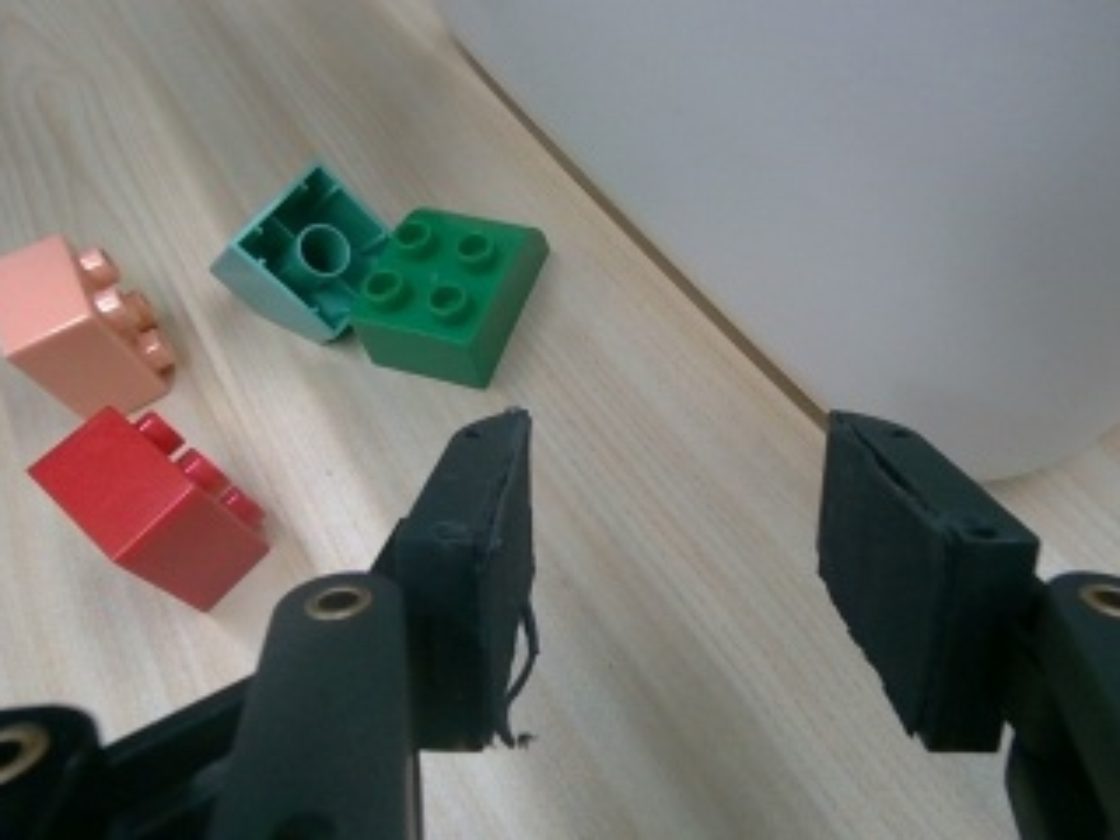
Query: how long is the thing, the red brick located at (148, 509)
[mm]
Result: About 42 mm
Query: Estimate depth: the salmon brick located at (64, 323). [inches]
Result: About 6.4 in
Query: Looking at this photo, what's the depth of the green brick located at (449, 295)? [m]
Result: About 0.176 m
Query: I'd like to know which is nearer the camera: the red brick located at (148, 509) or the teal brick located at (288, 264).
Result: The red brick
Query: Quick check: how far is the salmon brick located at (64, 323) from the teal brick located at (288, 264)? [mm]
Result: About 49 mm
